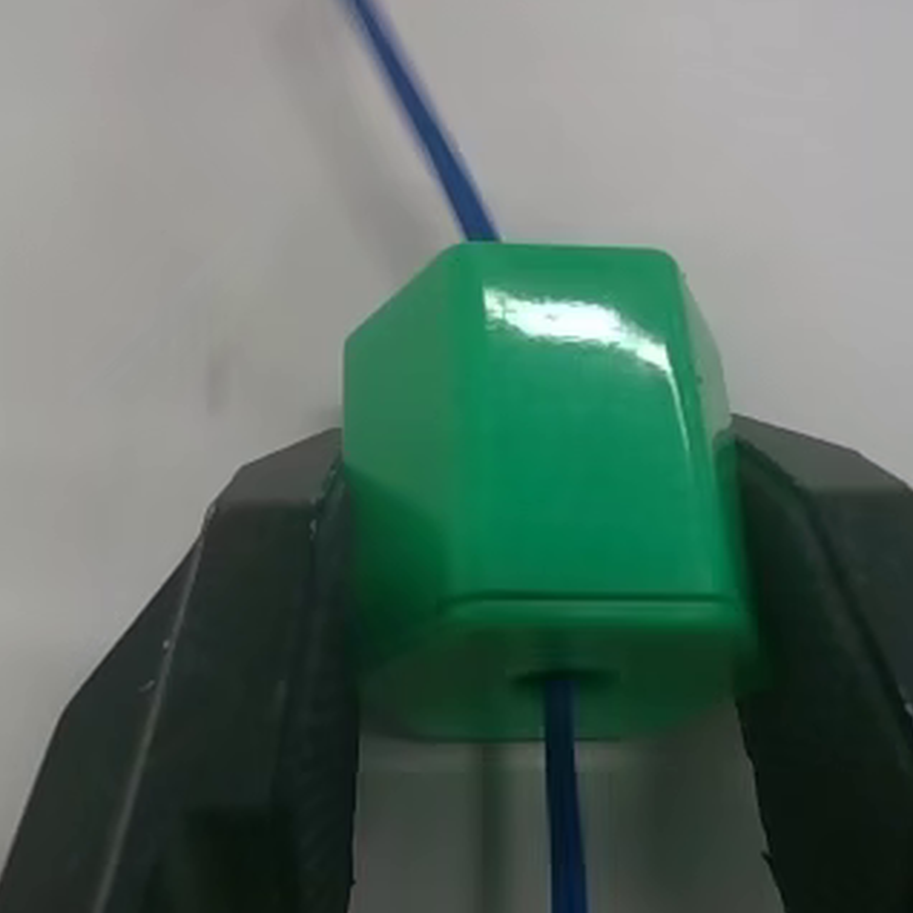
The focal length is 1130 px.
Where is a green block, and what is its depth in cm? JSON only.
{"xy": [541, 460], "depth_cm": 7.9}
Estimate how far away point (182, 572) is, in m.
0.074
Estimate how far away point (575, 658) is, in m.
0.079
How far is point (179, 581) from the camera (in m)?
0.072
